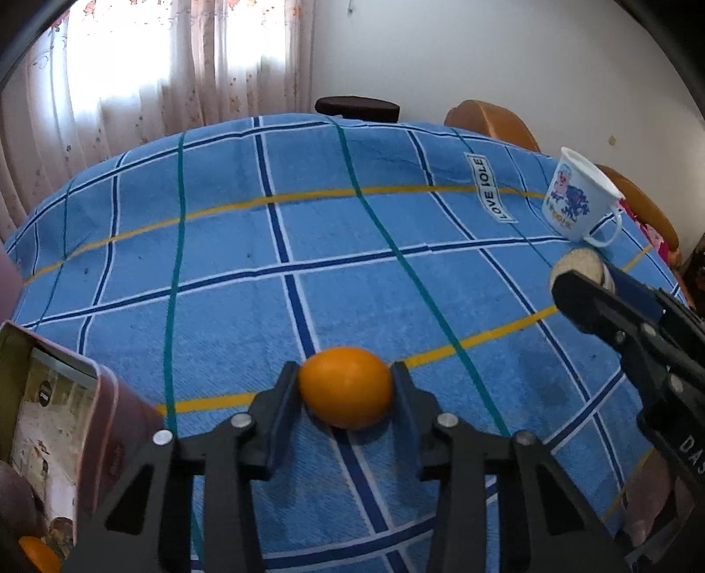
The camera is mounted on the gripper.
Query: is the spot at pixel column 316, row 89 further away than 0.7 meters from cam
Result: yes
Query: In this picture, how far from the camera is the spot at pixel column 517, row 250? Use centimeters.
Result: approximately 21 centimeters
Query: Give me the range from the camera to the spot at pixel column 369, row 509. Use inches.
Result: approximately 3 inches
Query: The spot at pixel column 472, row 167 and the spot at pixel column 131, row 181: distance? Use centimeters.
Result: approximately 35 centimeters
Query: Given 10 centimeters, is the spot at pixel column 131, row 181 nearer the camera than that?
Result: no
